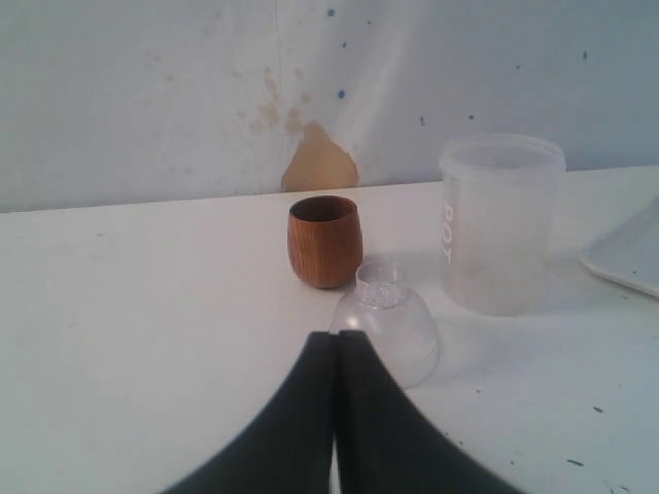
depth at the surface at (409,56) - 25.2 inches
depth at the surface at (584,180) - 28.1 inches
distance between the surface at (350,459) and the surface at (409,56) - 24.3 inches
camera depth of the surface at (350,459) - 3.3 inches
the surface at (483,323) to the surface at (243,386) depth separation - 2.2 inches
